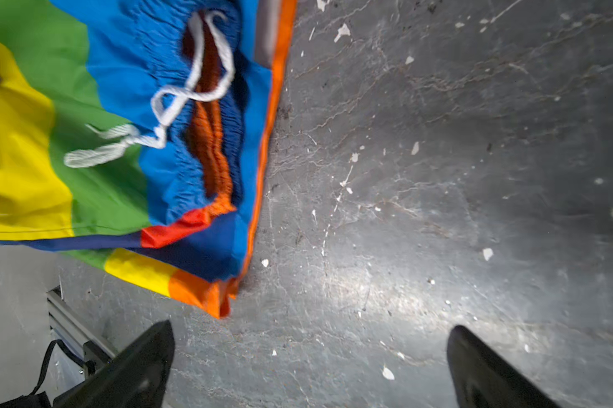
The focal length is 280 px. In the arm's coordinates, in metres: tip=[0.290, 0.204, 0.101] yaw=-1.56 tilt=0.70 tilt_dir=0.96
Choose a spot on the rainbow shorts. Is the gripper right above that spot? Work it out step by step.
Rainbow shorts: at (101, 100)
Where the gripper would land: (393, 254)
Offset right in the picture ≈ -0.186 m
Offset up in the picture ≈ 0.092 m
Picture right, in the arm's axes = (cos(yaw), sin(yaw)) = (cos(-1.56), sin(-1.56)) = (0.011, -1.000)
Picture up, in the arm's axes = (-sin(yaw), cos(yaw)) = (1.000, 0.011)
Move = offset right × picture right + offset up × picture up = -0.186 × (0.011, -1.000) + 0.092 × (1.000, 0.011) = (0.090, 0.187) m
Target = tip + move = (0.290, 0.204) + (0.090, 0.187) = (0.380, 0.391) m
Length of the move = √(0.090² + 0.187²) = 0.208 m
Lined up (within 0.02 m)? 0.208 ≥ 0.02, so no
